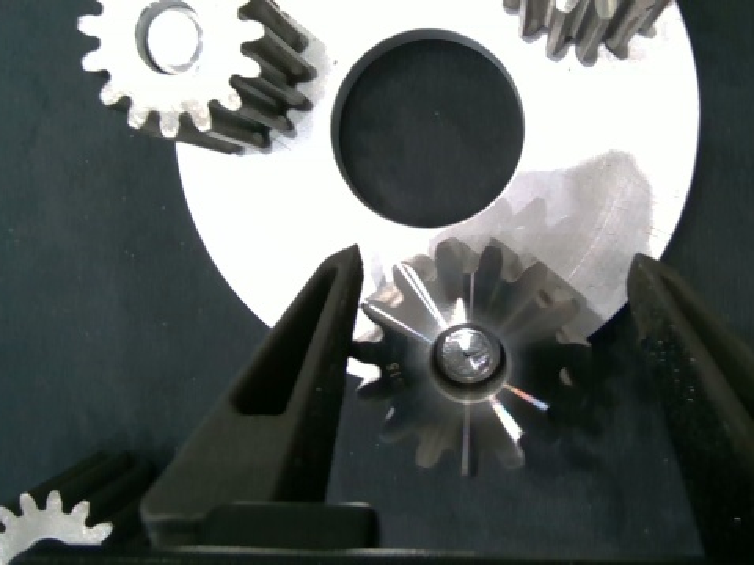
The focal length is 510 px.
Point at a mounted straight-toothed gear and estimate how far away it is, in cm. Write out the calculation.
Pixel: (200, 60)
Endpoints: (109, 76), (313, 76)
Apparent size = 313 - 109 = 204 px
Real size ~ 4.6 cm
Depth = focal length * real size / apparent size = 510 * 4.6 / 204 = 11.5 cm
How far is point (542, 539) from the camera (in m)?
0.149
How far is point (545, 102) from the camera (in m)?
0.134
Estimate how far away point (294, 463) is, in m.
0.073
